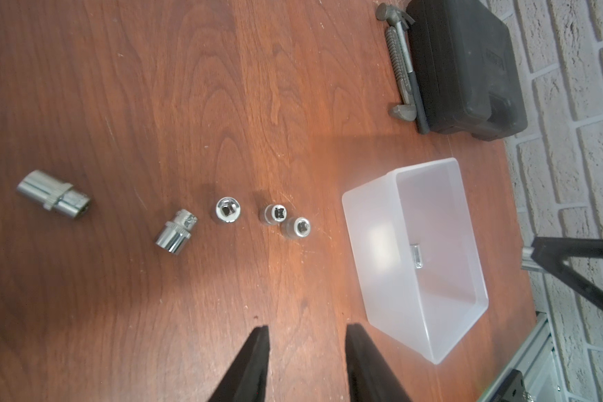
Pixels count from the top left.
wrist frame vert delta from the tool axis to the hammer: Up 16 cm.
